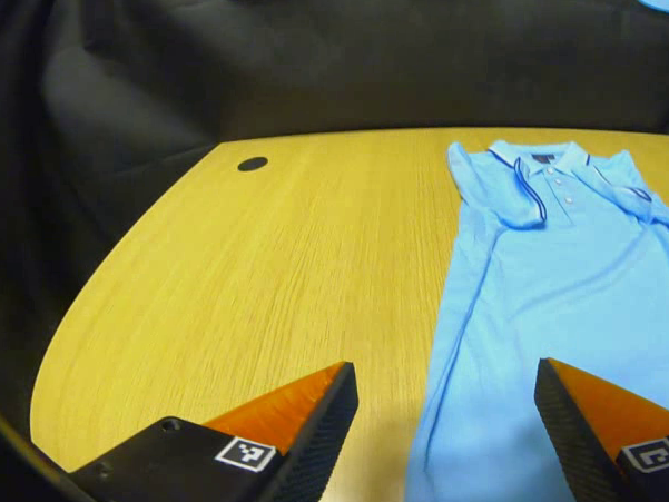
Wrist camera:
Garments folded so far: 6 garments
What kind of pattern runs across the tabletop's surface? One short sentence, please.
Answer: The tabletop has a fine, streaky wood grain.
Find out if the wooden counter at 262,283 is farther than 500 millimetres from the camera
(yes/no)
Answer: No.
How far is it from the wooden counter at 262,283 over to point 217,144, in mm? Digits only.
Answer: 502
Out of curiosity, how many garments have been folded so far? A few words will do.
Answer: 6 garments
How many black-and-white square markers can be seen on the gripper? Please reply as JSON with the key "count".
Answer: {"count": 2}
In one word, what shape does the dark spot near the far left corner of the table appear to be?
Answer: Oval
